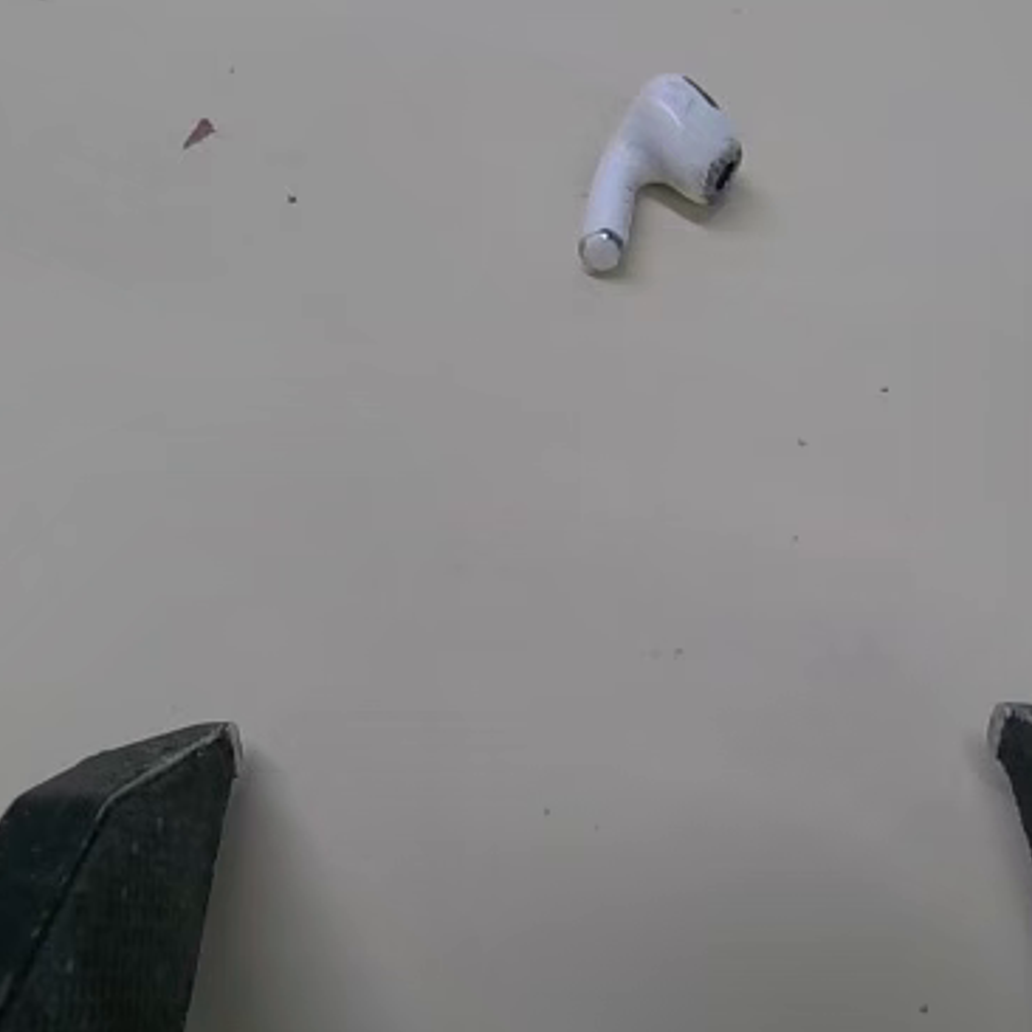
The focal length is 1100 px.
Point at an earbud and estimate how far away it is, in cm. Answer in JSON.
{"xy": [675, 136], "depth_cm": 13.3}
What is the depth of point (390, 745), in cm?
10.5
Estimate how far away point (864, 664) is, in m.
0.108
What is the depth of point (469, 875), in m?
0.100
